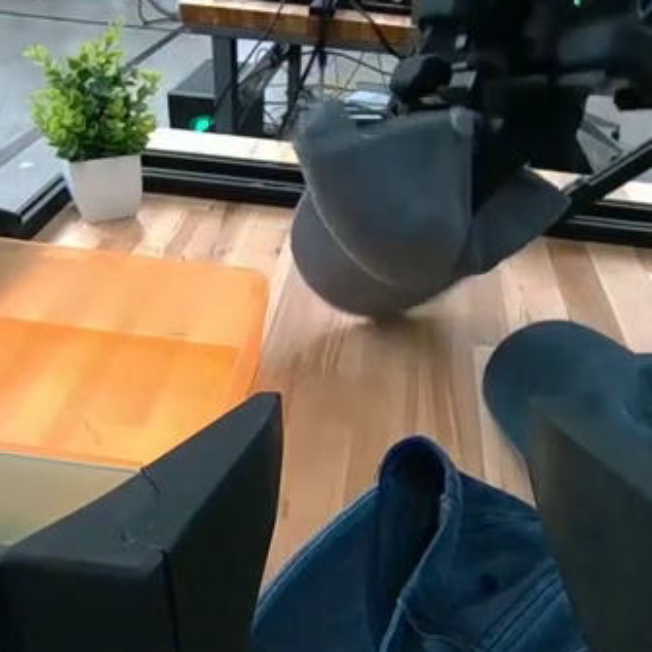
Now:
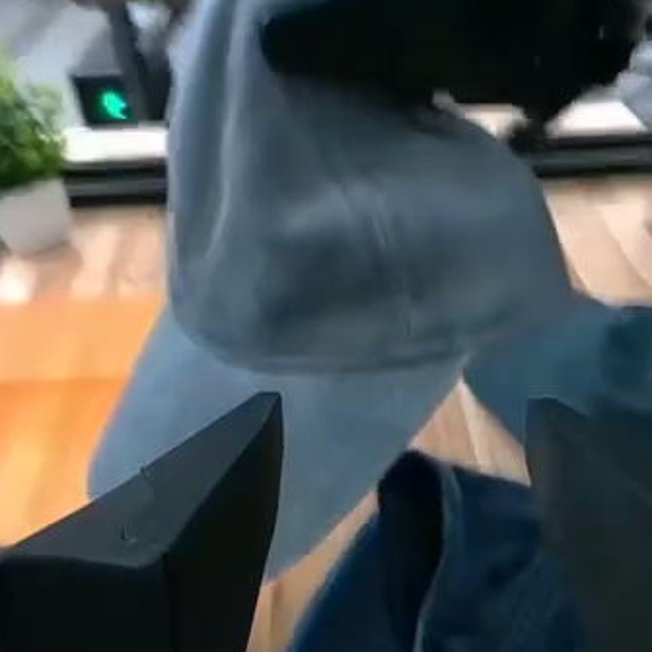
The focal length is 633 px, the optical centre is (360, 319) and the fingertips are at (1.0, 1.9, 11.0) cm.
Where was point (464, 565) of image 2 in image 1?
[455, 558]
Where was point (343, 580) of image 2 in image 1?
[326, 549]
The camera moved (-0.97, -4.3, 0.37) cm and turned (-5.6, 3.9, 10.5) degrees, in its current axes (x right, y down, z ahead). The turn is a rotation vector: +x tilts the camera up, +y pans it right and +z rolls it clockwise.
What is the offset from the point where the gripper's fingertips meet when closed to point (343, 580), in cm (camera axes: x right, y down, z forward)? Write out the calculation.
In image 1: (326, 549)
Lens distortion: small
Corrected for the turn = (326, 549) rotated by (5.6, -3.9, -10.5) degrees = (320, 488)
Shift in y = 488 − 580 = -92 px
Pixels from centre = 488 − 319 = 169 px
Depth = (focal length × move down − pixels from centre × move ahead) / shift = (633 × (-4.3) − 169 × 0.37) / (-92) = (-2721.9 − 62.53) / (-92) = -2784.43 / (-92) = 30.3 cm
Right of the camera = (x − centre x) × depth / focal length = (343 − 360) × 30.3 / 633 = -0.8 cm
Down from the camera = (y − centre y) × depth / focal length = (580 − 319) × 30.3 / 633 = 12.5 cm
From the fingertips = (right, down, depth) − fingertips = (-0.8, 12.5, 30.3) − (1.0, 1.9, 11.0) = (-1.8, 10.6, 19.3) cm
Is that point where the fingertips would close? no
